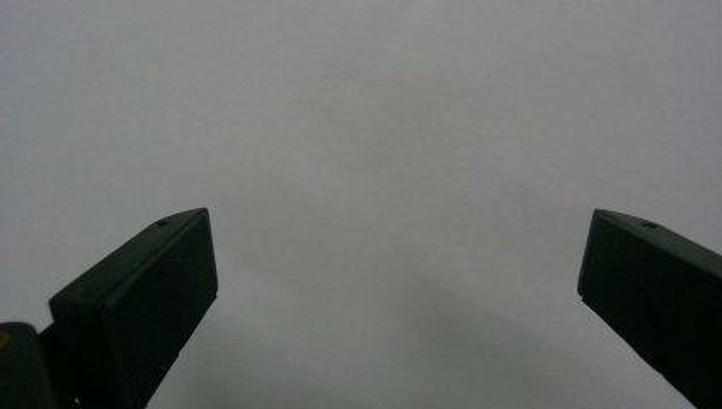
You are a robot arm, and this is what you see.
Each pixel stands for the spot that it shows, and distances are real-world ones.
- What is the distance between the spot at pixel (418, 334) and the spot at pixel (499, 207), measured point to point? Reply in plain English.
- I get 67mm.
- Let me know the depth of the spot at pixel (266, 367). Reply in plain English.
- I'd say 147mm.
- Between the spot at pixel (418, 334) and the spot at pixel (673, 45), how much farther out is the latter? Reply in plain English.
- The spot at pixel (673, 45) is farther by 41mm.
- At what distance from the camera does the spot at pixel (320, 79) appear? Reply in plain English.
- Around 193mm.
- Estimate the distance between the camera and the spot at pixel (499, 207). Reply in plain English.
- Around 166mm.
- Compute the norm of the vector from the spot at pixel (681, 195) to the spot at pixel (266, 367). Reply in plain English.
- It's about 194mm.
- From the camera, how far is the spot at pixel (681, 195)? Reply in plain English.
- It's about 164mm away.
- What's the camera depth reading for the spot at pixel (230, 237)? Reply in plain English.
- It's 166mm away.
